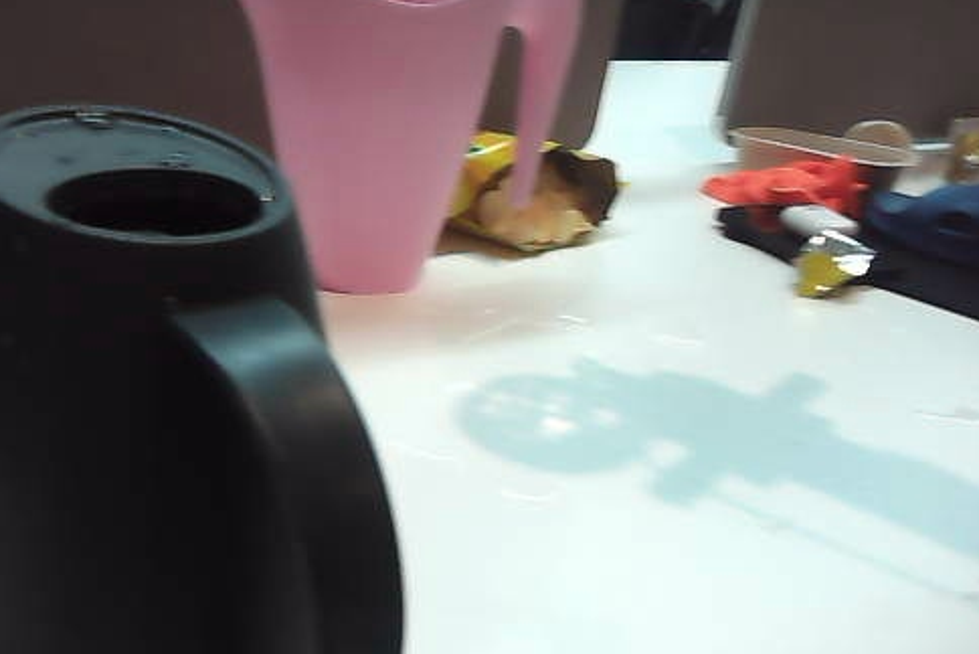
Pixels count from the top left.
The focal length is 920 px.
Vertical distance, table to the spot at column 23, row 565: 0.086 meters
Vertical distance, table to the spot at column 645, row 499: 0.000 meters
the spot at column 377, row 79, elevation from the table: 0.143 meters
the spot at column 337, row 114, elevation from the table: 0.120 meters
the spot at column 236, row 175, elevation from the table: 0.168 meters
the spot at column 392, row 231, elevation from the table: 0.046 meters
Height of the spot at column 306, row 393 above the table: 0.143 meters
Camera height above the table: 0.231 meters
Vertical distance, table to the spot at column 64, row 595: 0.081 meters
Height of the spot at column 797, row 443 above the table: 0.000 meters
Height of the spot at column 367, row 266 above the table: 0.021 meters
